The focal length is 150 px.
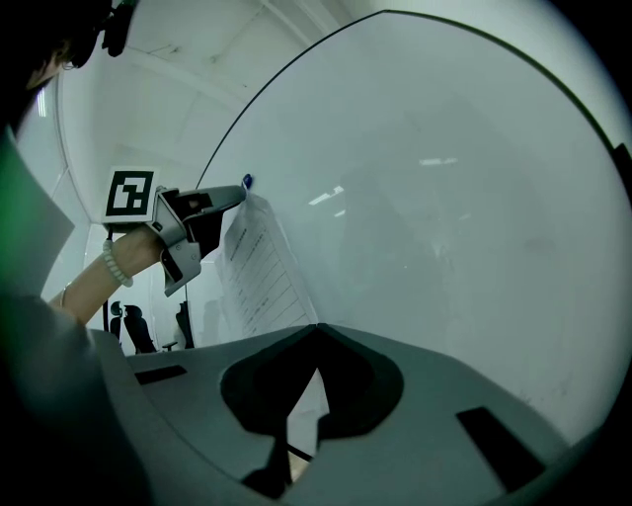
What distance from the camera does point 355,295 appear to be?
0.109 metres

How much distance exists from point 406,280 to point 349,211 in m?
0.068

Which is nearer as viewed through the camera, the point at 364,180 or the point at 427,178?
the point at 427,178

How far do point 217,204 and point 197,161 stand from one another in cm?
86.2

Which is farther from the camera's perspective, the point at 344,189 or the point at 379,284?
the point at 344,189

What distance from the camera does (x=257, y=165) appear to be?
0.222m

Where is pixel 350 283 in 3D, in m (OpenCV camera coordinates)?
(0.025, 0.025, 0.113)

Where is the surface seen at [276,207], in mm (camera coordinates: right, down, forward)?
(-50, -54, 174)

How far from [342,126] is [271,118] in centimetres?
19.7

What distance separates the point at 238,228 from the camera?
22.2cm

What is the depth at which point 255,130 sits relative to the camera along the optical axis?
0.258 m

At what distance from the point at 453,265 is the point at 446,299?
2.2 cm

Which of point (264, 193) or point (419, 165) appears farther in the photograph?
point (264, 193)

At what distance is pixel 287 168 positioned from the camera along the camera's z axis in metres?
0.171

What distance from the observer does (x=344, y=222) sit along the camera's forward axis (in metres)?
0.120

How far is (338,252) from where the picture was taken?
0.398 feet

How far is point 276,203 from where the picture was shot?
17.6 centimetres

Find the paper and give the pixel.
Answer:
[260, 266]

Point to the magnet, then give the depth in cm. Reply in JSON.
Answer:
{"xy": [247, 182], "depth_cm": 22.2}
